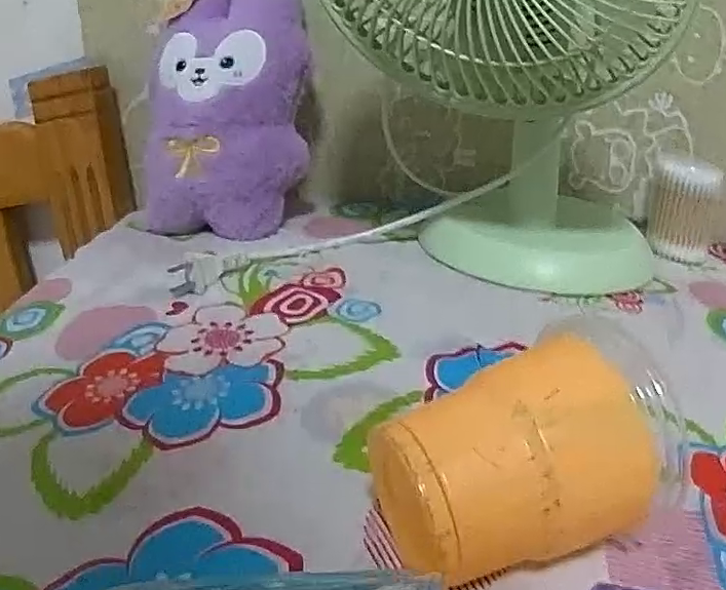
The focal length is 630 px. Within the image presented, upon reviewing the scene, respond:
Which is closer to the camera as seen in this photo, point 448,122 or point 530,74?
point 530,74

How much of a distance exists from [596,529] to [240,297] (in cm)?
27.3

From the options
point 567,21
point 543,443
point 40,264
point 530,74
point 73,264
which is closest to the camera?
point 543,443

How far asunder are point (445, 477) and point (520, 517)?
24 mm

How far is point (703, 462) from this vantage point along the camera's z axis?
242 mm

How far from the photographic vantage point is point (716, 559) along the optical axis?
19.1 cm

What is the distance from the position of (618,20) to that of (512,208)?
0.593ft

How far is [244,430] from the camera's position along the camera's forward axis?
0.861 ft

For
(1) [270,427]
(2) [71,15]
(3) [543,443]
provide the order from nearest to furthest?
(3) [543,443] < (1) [270,427] < (2) [71,15]

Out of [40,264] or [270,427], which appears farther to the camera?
[40,264]

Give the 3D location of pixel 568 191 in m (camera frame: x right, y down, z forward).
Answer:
(0.182, -0.099, 0.544)

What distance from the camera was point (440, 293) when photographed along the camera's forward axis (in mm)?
387

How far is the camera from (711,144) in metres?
0.500

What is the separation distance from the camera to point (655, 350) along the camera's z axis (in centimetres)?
33.0

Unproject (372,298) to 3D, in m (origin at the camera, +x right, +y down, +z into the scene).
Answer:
(0.006, 0.002, 0.383)

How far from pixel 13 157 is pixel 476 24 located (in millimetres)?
460

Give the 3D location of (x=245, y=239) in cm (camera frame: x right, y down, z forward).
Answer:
(-8.9, -4.5, 48.6)

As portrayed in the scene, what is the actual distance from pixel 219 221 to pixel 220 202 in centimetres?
1.6

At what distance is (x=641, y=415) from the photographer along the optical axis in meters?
0.167

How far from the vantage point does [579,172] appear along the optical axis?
53.5 cm

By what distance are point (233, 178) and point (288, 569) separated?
337 mm

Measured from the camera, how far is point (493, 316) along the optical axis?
0.360 metres

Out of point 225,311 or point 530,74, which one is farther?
point 225,311
